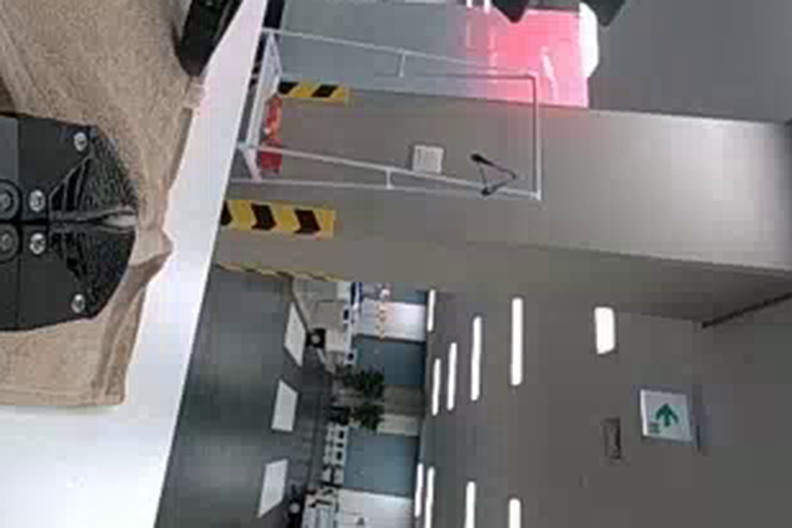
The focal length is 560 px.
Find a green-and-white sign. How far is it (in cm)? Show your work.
Pixel: (665, 406)
Edge pixels: (642, 416), (690, 416)
Apparent size = 690 − 642 = 48 px
True size ≈ 24.0 cm
Distance = focal length × true size ÷ apparent size = 560 × 24.0 ÷ 48 = 280.0 cm
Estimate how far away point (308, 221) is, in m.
2.332
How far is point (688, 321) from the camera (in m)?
2.966
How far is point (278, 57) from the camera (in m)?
2.410
